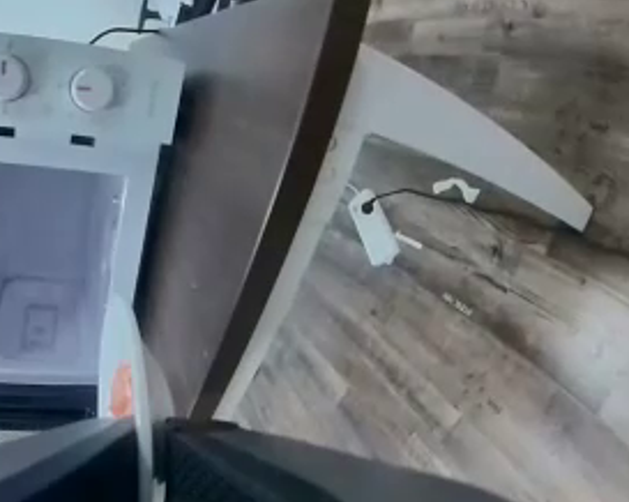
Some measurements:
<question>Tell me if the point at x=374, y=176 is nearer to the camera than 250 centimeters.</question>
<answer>Yes</answer>
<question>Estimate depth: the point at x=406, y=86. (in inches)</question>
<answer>About 9.4 inches</answer>
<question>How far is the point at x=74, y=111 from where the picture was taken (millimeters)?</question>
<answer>About 229 millimeters</answer>
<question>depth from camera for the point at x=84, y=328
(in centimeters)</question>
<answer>About 46.1 centimeters</answer>
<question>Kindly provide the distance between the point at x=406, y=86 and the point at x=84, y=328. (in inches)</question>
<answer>About 21.0 inches</answer>
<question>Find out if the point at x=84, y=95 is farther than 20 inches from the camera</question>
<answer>No</answer>
